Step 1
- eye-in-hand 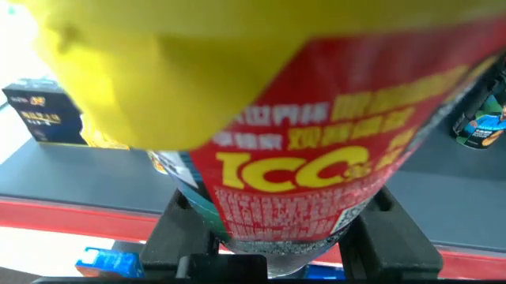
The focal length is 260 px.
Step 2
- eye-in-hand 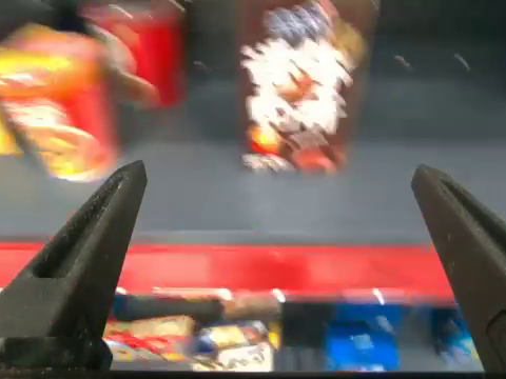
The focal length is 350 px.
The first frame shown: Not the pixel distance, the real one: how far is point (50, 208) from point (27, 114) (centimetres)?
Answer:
15.6 cm
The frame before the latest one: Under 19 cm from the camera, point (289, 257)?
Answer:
yes
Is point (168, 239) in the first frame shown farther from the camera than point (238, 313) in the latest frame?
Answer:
no
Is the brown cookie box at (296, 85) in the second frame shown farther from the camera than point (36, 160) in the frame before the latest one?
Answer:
no
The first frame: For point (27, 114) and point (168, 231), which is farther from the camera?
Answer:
point (27, 114)
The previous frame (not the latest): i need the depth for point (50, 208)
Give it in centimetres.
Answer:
33.9 cm
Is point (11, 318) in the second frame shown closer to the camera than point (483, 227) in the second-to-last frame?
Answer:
yes
